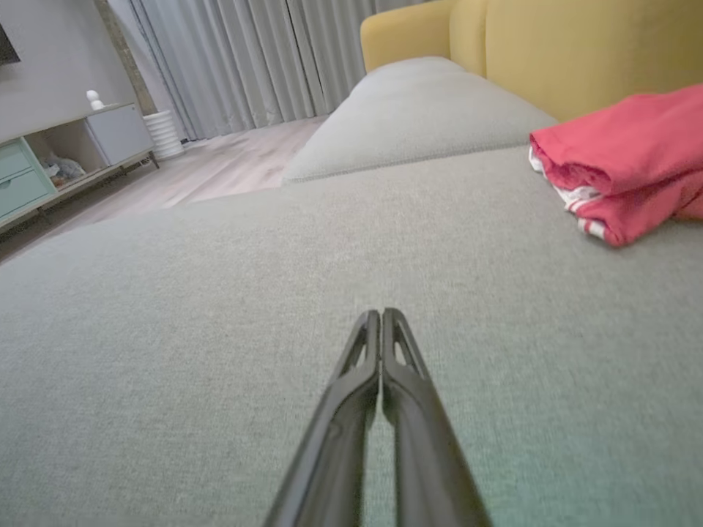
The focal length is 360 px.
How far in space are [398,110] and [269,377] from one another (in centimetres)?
78.7

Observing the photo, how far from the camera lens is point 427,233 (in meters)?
0.274

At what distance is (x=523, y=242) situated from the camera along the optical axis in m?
0.239

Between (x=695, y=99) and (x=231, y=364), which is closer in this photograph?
(x=231, y=364)

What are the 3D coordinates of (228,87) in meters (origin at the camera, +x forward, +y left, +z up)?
(3.678, 1.174, 1.691)

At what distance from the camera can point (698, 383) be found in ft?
0.455

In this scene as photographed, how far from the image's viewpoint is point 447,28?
2.434 metres

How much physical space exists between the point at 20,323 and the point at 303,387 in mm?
290

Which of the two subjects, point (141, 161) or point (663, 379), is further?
point (141, 161)

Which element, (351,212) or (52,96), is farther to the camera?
(52,96)

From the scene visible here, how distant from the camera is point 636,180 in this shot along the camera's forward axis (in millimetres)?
210

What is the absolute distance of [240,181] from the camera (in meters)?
2.138

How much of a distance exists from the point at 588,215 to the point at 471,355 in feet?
0.446

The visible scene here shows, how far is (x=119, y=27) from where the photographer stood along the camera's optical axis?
2.964 m

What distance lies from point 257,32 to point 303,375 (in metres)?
3.952

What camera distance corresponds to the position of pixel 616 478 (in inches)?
4.78

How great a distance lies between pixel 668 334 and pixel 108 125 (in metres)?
3.105

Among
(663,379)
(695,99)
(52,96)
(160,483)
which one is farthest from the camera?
(52,96)

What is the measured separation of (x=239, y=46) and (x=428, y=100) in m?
3.263

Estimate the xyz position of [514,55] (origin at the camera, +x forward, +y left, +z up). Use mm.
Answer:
(1025, -461, 590)

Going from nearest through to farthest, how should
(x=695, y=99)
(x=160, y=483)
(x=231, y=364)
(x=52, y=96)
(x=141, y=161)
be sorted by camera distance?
(x=160, y=483), (x=231, y=364), (x=695, y=99), (x=52, y=96), (x=141, y=161)

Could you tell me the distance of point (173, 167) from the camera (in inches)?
113.42

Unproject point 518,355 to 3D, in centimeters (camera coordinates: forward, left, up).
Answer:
(17.1, -8.3, -4.6)
